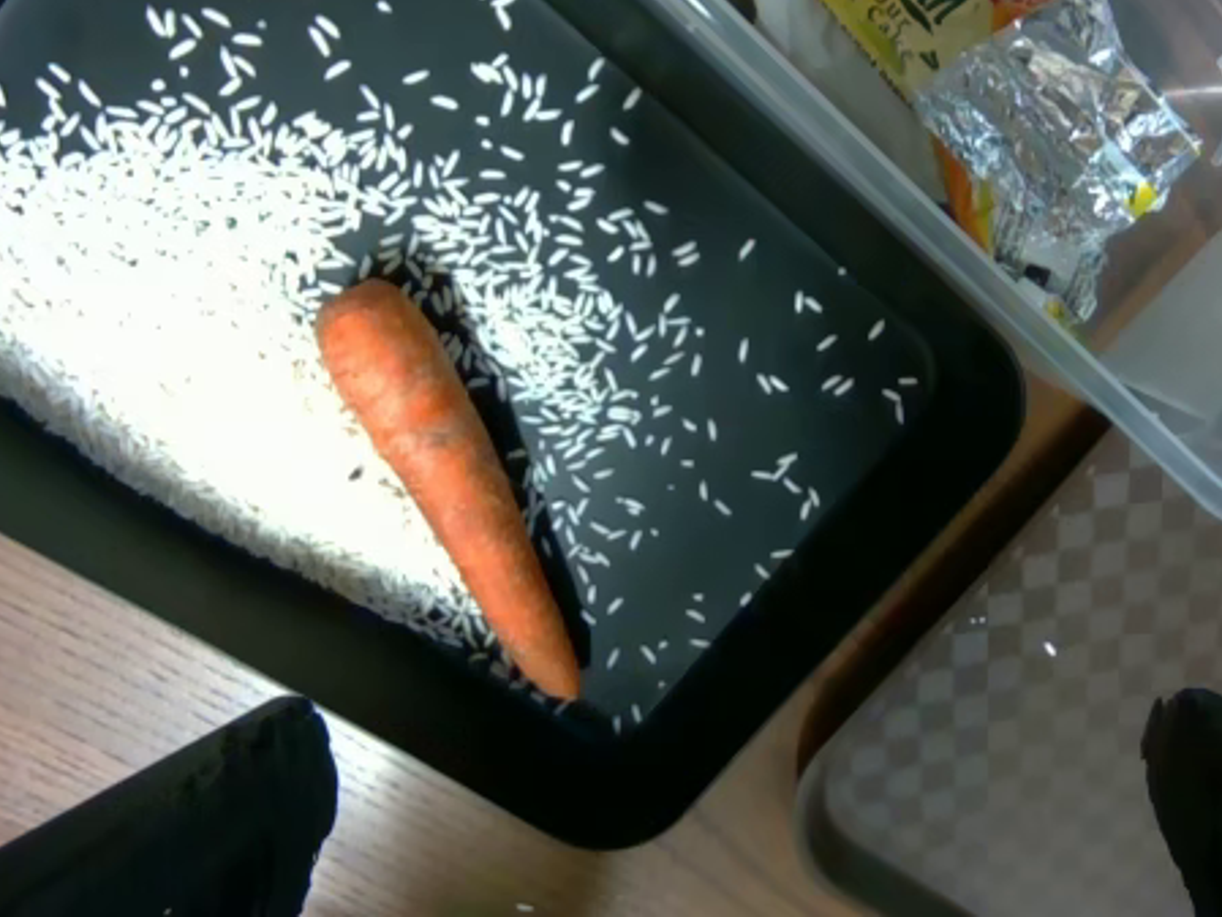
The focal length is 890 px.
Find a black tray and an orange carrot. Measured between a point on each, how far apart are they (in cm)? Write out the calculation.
Black tray: pixel (602, 785), depth ≈ 28.3 cm
Orange carrot: pixel (385, 357), depth ≈ 21.8 cm
Gap in the image plane ≈ 13.9 cm
Depth gap = 28.3 - 21.8 = 6.5 cm
Total distance = √(gap in the image plane² + depth gap²) = √(13.9² + 6.5²) = 15.3 cm
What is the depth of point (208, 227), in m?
0.23
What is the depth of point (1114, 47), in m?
0.21
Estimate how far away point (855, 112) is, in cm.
23.5
